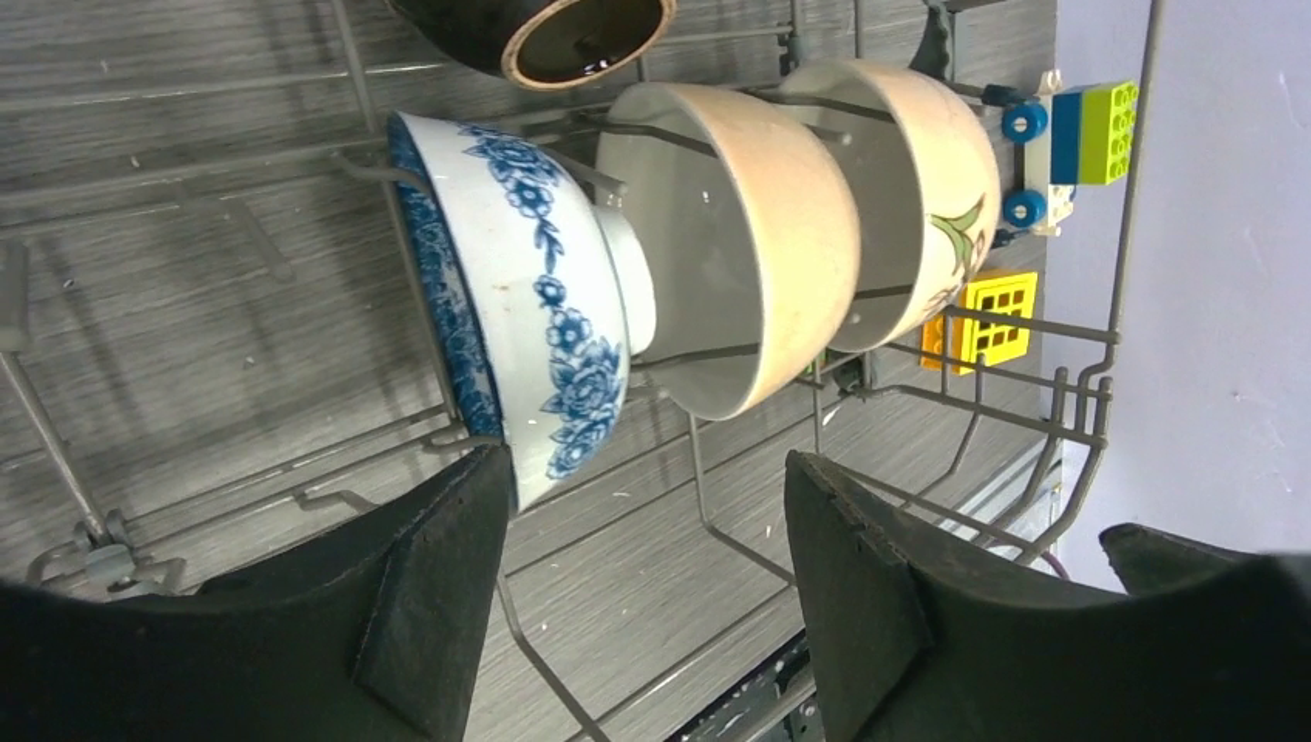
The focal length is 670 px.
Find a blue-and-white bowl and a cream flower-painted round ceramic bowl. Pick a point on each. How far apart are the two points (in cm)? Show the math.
Blue-and-white bowl: at (507, 240), depth ≈ 14.9 cm
Cream flower-painted round ceramic bowl: at (762, 181), depth ≈ 18.2 cm
Offset across the image ≈ 6.6 cm
Depth offset = 18.2 − 14.9 = 3.3 cm
Total distance = √(offset across the image² + depth offset²) = √(6.6² + 3.3²) = 7.4 cm
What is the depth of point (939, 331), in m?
0.479
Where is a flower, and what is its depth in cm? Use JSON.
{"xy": [548, 286], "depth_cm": 15.3}
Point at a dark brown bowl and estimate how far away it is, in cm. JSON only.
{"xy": [548, 45], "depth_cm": 18.2}
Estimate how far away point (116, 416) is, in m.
0.216
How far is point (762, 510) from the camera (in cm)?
42.0
